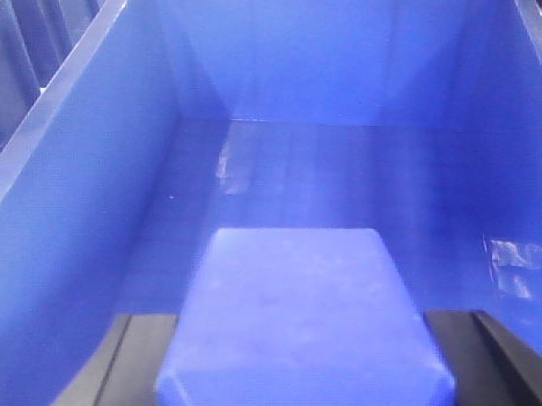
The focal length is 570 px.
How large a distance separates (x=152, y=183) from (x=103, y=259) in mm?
121

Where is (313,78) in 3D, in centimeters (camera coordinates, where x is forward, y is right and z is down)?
(59.2, 4.4, -13.0)

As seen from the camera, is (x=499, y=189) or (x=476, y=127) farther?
(x=476, y=127)

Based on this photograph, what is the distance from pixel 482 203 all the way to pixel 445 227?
0.145ft

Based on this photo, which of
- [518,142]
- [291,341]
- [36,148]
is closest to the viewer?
[291,341]

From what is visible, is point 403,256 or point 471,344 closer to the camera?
point 471,344

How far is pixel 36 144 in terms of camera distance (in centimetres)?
35.5

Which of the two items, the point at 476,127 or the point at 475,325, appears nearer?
the point at 475,325

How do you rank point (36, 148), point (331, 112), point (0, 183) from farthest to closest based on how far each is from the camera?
point (331, 112)
point (36, 148)
point (0, 183)

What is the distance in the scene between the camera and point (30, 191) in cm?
34.9

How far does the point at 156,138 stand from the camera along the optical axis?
0.561 metres

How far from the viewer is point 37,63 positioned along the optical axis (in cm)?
62.4

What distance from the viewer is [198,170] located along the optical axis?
576 mm

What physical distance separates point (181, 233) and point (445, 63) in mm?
307

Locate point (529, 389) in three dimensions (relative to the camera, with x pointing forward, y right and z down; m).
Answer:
(0.079, 0.036, 0.026)

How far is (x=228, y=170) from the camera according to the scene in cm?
57.5

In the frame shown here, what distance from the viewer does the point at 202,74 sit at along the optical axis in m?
0.602

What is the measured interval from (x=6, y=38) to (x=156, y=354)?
548 millimetres

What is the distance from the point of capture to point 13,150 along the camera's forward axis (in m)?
0.348

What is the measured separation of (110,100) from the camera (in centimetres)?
45.6

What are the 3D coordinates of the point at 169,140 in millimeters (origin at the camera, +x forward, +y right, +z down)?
(595, -104, -64)

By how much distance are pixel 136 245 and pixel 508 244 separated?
31.1cm
